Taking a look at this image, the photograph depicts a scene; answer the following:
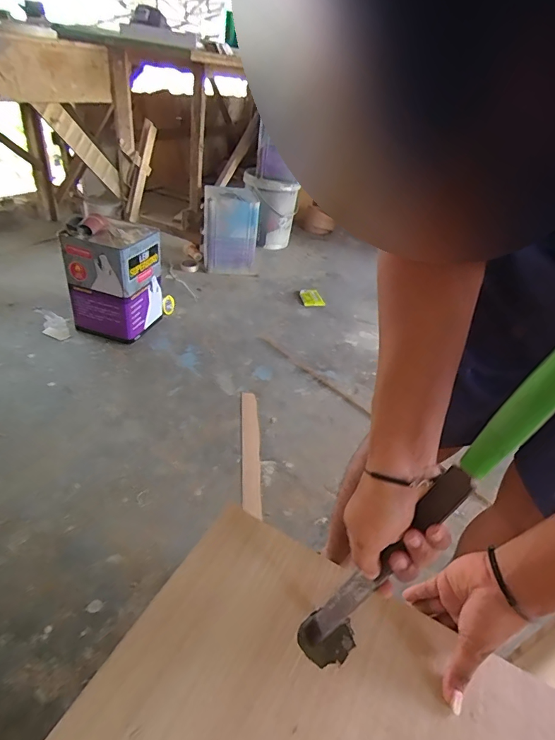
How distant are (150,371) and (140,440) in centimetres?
30.8

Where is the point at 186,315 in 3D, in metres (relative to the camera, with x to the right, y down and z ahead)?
(-0.359, -0.212, 1.618)

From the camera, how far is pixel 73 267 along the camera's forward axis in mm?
1320

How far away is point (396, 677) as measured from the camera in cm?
38.7

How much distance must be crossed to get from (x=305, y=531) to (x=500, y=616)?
611 millimetres

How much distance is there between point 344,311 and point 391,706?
147.8 centimetres

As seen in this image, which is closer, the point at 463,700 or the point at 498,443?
the point at 498,443

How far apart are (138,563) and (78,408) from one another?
0.514m

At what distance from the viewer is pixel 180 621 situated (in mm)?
396

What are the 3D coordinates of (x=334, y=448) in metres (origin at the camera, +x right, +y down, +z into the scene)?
(0.155, 0.213, 1.128)

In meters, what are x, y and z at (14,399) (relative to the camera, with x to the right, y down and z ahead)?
(-0.735, 0.082, 1.152)

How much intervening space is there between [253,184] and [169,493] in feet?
5.289

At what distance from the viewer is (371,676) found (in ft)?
1.262

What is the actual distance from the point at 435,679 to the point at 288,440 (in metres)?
0.773

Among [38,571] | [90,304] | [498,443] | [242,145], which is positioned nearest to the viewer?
[498,443]

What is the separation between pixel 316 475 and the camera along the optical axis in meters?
1.053

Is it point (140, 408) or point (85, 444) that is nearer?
point (85, 444)

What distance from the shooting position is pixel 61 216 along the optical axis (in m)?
2.181

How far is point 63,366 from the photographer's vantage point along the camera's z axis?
1.293 meters

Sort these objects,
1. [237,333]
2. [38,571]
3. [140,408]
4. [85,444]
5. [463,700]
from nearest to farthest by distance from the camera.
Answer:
1. [463,700]
2. [38,571]
3. [85,444]
4. [140,408]
5. [237,333]

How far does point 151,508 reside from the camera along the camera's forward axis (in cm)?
93.5

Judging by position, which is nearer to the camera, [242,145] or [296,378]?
[296,378]

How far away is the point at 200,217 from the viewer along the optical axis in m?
2.059
